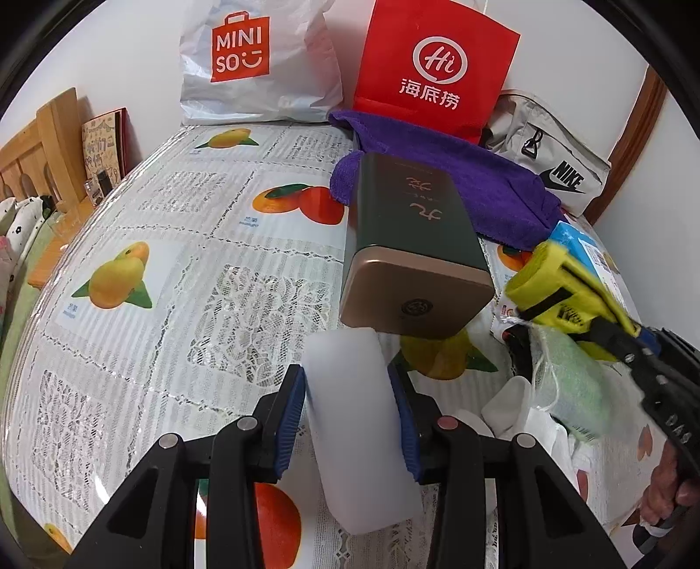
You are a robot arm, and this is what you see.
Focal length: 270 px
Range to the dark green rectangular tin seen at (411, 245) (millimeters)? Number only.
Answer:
129
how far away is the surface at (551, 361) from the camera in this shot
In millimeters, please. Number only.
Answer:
128
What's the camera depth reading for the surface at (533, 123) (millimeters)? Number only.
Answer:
311
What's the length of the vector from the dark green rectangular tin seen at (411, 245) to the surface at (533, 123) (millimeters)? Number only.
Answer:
462
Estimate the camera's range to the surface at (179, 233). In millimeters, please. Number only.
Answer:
183
